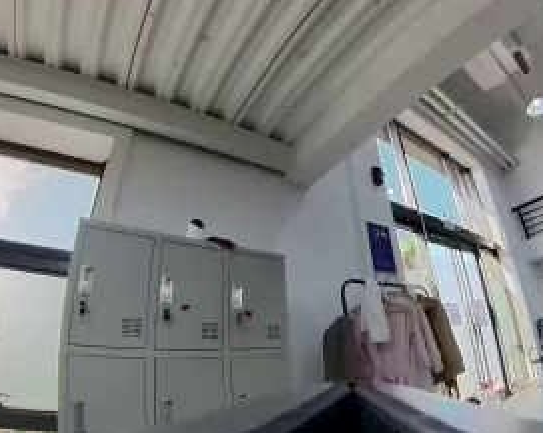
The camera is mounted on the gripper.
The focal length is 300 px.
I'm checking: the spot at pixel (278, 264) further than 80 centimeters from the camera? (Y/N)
Y.
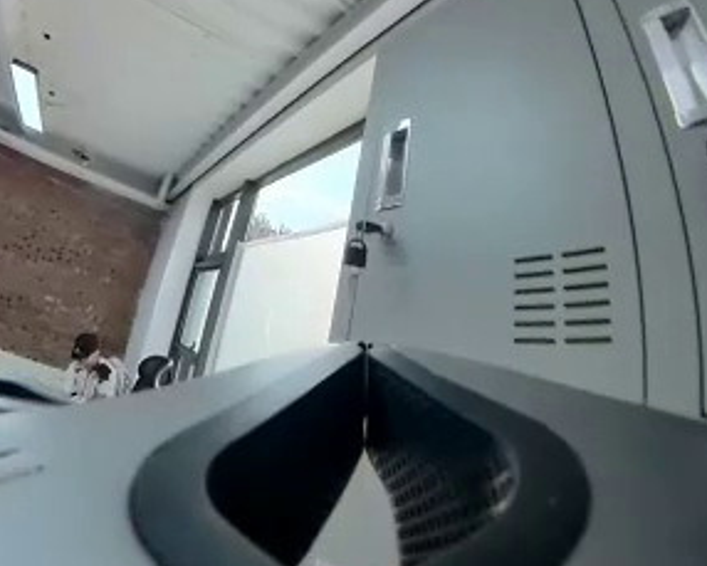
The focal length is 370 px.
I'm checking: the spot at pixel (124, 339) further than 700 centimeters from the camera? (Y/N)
N.
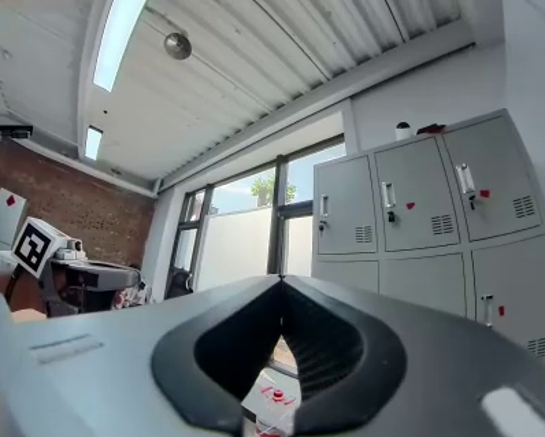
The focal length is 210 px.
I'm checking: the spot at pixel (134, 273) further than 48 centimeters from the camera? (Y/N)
N.
